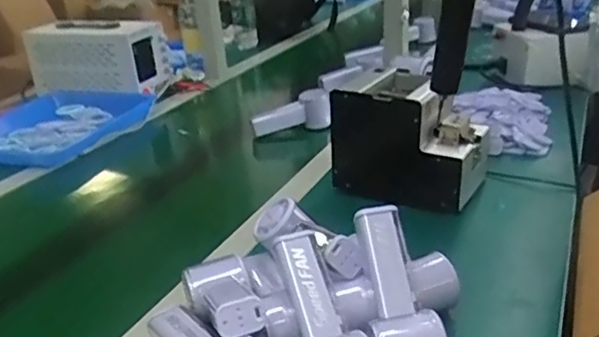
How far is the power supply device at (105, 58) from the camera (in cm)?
129.0
